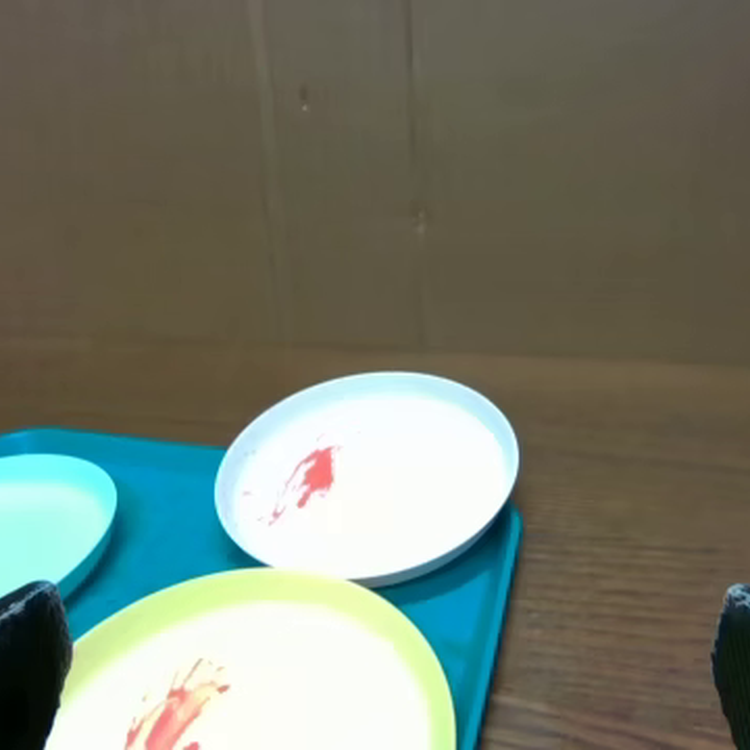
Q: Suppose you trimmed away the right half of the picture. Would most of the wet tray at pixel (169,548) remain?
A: yes
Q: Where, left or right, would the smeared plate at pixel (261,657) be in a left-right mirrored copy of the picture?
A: right
